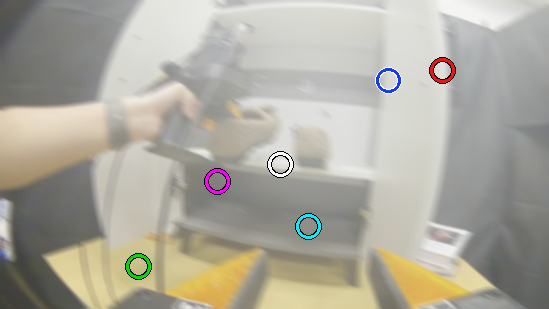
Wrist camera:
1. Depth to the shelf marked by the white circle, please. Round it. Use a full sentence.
The camera depth at the shelf marked by the white circle is 46 cm.
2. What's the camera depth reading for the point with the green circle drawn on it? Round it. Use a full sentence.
The distance between the lens and the point with the green circle drawn on it is 44 cm.
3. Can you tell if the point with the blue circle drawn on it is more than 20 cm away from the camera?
yes
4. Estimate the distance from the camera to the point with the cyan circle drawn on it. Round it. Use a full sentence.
Seen from the camera, the point with the cyan circle drawn on it lies at a depth of 55 cm.
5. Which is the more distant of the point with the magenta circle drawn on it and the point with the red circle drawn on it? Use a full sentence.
Comparing the point with the red circle drawn on it and the point with the magenta circle drawn on it, the more distant object is the point with the magenta circle drawn on it.
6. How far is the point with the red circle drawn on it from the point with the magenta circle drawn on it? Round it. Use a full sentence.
The real-world distance between the point with the red circle drawn on it and the point with the magenta circle drawn on it is approximately 73 cm.
